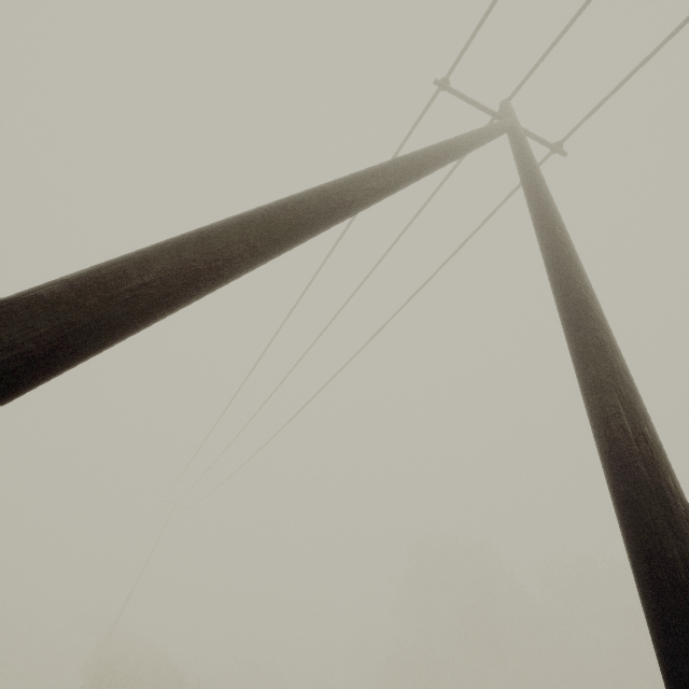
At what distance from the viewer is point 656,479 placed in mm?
1461

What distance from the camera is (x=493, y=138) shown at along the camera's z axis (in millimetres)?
4727

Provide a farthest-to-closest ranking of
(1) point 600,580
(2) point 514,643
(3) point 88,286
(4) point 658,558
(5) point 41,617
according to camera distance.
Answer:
(5) point 41,617
(1) point 600,580
(2) point 514,643
(4) point 658,558
(3) point 88,286

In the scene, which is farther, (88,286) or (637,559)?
(637,559)

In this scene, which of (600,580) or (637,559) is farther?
(600,580)

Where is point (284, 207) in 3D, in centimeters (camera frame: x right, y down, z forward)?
(-29, -66, 166)

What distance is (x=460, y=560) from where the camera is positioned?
34375mm

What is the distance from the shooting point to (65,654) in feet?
91.2

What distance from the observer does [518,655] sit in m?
28.0

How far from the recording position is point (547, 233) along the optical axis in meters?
3.06

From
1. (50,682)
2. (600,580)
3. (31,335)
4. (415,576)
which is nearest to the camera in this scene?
(31,335)

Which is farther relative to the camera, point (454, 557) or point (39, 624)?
point (39, 624)
